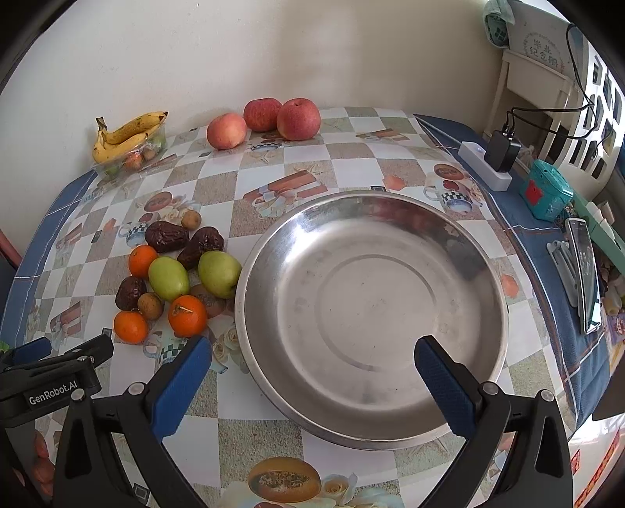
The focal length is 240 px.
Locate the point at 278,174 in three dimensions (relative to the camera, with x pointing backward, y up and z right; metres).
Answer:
(-0.302, 0.127, -0.045)

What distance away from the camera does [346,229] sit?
0.244m

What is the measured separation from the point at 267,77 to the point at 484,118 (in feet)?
1.897

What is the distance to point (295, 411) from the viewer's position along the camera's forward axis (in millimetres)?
129

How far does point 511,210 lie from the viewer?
261mm

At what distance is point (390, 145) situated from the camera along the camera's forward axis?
0.342 meters

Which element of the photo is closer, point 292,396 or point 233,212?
point 292,396

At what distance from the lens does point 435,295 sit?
206mm

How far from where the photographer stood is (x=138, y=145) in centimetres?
33.4

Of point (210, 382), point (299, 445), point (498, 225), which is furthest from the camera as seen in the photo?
point (498, 225)

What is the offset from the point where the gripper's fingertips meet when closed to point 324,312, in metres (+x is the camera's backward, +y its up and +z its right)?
(-0.074, 0.000, 0.010)

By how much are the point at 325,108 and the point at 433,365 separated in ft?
1.727

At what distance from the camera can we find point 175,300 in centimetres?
18.3

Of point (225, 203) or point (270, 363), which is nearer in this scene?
point (270, 363)

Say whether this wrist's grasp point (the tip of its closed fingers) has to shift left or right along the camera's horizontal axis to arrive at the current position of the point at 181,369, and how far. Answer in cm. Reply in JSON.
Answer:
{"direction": "left", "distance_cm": 5.1}

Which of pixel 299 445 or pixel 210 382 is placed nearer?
pixel 299 445

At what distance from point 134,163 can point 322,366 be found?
1.671ft

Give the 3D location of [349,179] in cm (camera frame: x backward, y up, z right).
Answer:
(-29.2, 11.5, 4.8)

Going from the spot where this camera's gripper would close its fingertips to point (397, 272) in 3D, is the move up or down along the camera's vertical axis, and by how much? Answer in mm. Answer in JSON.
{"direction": "up", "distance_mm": 33}

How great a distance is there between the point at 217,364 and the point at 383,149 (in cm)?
36.1

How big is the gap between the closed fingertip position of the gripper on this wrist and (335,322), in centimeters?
7.1

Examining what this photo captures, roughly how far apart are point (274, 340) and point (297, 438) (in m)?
0.080

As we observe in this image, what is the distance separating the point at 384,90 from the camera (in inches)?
16.46

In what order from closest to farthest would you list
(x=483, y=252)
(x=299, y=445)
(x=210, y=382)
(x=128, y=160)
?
(x=299, y=445), (x=210, y=382), (x=483, y=252), (x=128, y=160)

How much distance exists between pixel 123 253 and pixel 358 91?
0.548 m

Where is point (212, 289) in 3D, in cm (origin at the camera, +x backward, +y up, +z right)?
(-19.2, -1.8, -8.5)

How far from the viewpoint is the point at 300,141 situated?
364 mm
